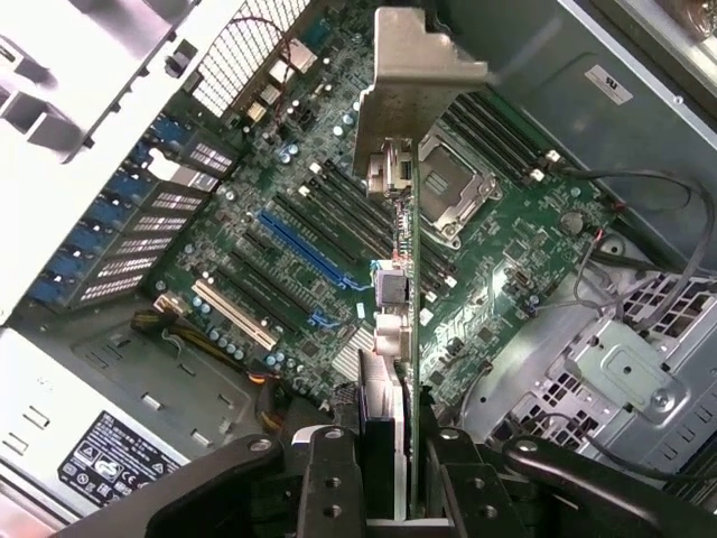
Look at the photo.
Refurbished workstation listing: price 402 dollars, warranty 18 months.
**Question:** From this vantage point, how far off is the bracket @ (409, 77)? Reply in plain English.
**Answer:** 9.2 centimetres from the camera.

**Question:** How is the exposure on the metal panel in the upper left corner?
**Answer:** It is very bright and looks overexposed, with much of the surface washed out to white.

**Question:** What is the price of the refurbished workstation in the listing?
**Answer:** 402 dollars

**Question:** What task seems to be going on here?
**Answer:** A gripper seems to be installing or removing an expansion card in an open desktop computer.

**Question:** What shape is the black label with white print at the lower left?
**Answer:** The label is rectangular.

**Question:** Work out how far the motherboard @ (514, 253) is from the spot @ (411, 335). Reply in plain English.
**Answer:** Just about 28.8 centimetres.

